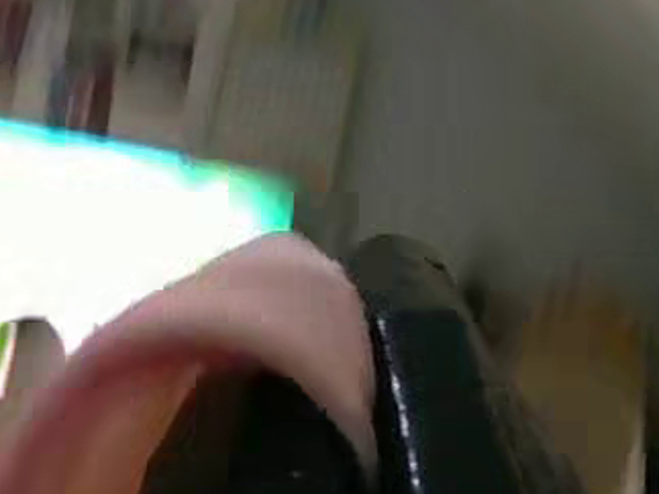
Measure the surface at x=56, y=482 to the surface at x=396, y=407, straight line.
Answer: 1.1 inches.
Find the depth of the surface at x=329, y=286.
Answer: 2.8 inches.
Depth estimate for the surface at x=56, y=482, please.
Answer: 2.7 inches.
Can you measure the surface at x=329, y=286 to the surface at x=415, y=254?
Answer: 0.6 inches.
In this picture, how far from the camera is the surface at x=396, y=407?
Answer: 2.4 inches.
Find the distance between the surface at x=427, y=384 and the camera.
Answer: 2.5 inches.
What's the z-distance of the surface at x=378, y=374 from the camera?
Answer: 2.5 inches.
